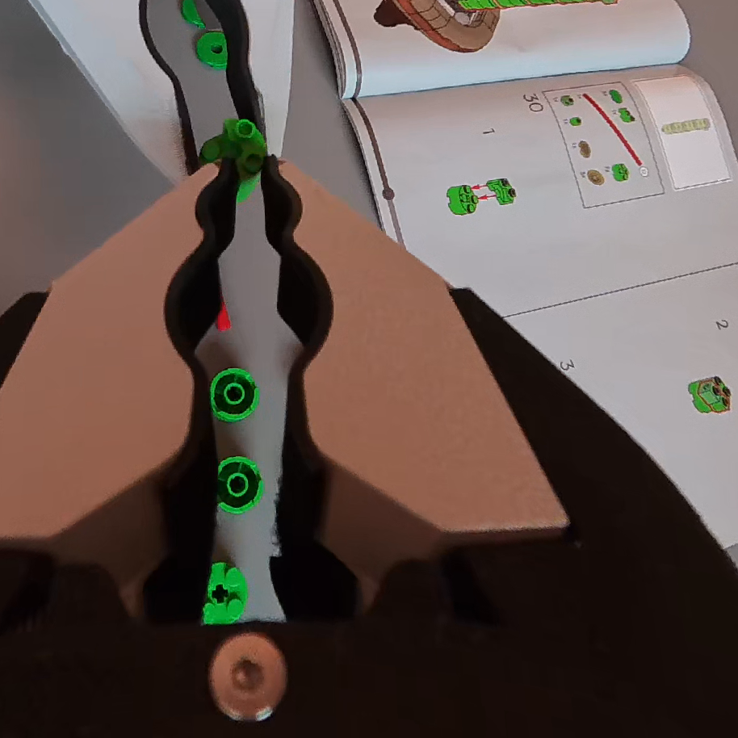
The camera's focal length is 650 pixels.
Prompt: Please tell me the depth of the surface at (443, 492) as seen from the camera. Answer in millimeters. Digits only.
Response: 75

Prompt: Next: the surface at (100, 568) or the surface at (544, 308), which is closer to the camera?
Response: surface at (100, 568)

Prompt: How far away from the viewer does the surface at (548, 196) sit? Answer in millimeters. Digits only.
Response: 275

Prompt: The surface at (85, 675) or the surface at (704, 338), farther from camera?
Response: surface at (704, 338)

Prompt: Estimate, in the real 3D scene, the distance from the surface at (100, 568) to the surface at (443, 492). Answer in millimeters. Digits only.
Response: 35

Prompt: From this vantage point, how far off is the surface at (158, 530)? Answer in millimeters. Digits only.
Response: 73

